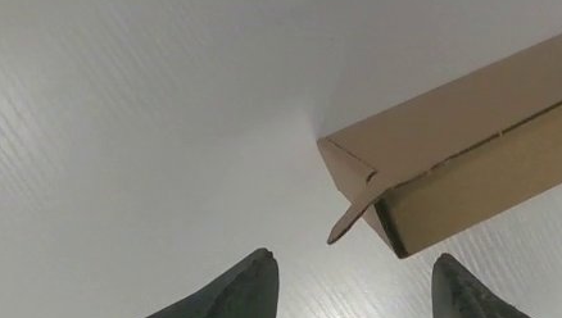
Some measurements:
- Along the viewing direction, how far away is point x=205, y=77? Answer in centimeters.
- It's about 30.1 centimeters away.
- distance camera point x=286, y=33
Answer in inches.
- Estimated at 11.8 inches.
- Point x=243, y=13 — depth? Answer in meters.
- The camera is 0.299 meters from point x=243, y=13.
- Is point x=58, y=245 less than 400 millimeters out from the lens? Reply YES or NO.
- YES
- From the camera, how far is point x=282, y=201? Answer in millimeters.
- Roughly 306 millimeters.
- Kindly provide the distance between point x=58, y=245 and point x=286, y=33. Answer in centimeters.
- I get 16.2 centimeters.
